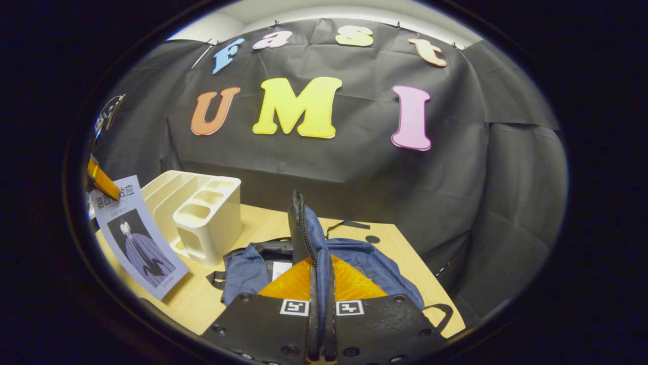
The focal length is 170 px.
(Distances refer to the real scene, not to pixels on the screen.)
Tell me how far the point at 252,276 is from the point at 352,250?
0.852 feet

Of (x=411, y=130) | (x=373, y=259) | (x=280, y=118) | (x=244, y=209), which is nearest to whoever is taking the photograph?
(x=373, y=259)

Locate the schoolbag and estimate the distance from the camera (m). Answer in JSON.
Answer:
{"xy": [374, 264], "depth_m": 0.360}

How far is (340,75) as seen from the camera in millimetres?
504

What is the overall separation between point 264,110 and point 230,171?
33.8cm

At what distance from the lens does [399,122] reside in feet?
1.65

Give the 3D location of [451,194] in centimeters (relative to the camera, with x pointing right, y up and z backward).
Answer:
(55.8, 1.9, -54.7)

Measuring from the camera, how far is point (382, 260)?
36.0 cm

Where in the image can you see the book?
[139, 238]

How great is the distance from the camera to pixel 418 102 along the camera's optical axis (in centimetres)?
45.9

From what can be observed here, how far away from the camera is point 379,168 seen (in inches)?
22.83

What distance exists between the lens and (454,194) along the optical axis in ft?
1.78

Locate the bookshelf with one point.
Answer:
[203,218]

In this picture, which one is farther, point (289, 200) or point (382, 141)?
point (289, 200)

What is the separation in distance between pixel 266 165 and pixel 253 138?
0.15 m

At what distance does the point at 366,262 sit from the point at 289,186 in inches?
17.06

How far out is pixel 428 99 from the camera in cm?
44.4

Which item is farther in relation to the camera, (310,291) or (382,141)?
(382,141)

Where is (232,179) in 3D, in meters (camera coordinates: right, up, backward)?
(-0.269, 0.066, -0.453)

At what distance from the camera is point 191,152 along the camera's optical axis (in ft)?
2.17
